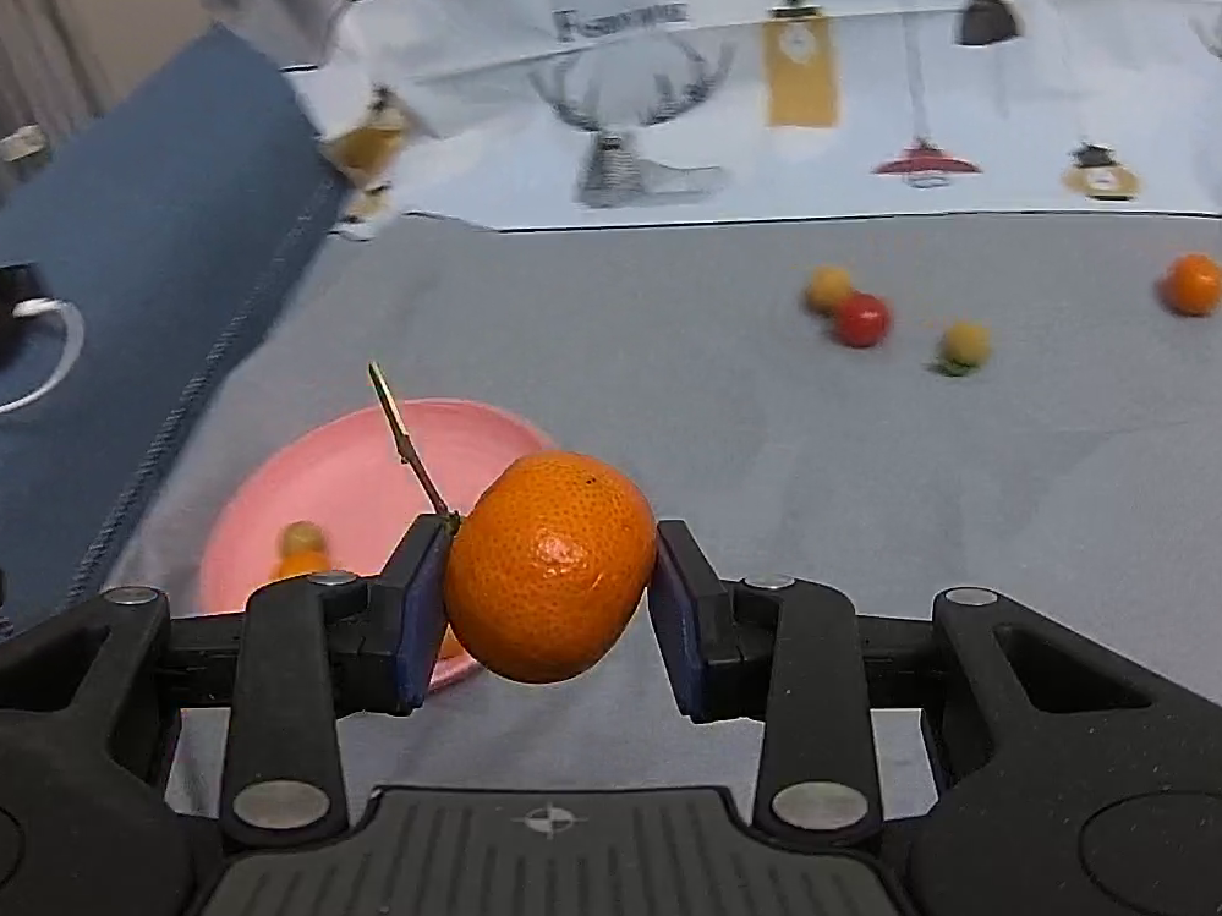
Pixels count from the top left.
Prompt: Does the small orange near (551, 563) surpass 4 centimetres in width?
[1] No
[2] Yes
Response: [1] No

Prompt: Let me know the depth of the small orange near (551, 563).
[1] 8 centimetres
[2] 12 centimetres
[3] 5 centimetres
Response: [2] 12 centimetres

